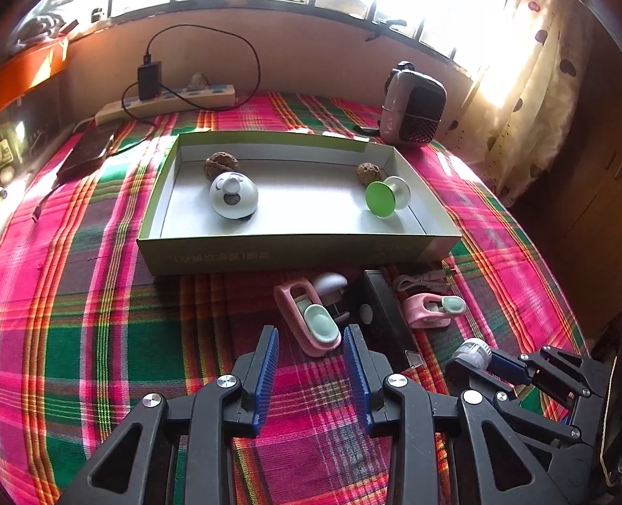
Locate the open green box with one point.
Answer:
(294, 252)

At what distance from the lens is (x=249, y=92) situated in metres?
0.438

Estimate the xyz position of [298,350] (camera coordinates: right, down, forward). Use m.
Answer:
(-0.007, 0.056, 0.139)

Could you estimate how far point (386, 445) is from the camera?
10.8 cm

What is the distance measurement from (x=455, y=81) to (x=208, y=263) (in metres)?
0.799

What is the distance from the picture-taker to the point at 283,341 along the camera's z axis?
0.141 metres

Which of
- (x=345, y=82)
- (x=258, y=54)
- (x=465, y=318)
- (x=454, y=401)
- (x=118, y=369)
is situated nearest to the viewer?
(x=454, y=401)

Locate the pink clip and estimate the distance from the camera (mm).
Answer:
(308, 319), 130 mm

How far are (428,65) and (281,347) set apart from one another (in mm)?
725

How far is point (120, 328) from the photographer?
0.119 meters

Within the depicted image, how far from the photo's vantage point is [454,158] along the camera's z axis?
17.40 inches

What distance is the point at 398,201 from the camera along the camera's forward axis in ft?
0.739

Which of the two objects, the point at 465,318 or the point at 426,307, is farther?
the point at 465,318

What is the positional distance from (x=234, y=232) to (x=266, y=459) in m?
0.152

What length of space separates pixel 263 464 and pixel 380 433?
0.244 ft

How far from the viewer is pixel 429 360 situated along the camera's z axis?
0.490ft

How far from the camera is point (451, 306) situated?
156 mm

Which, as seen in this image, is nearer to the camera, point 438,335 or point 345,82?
point 438,335

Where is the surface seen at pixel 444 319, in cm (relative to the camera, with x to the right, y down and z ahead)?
(10.2, 4.9, 16.9)
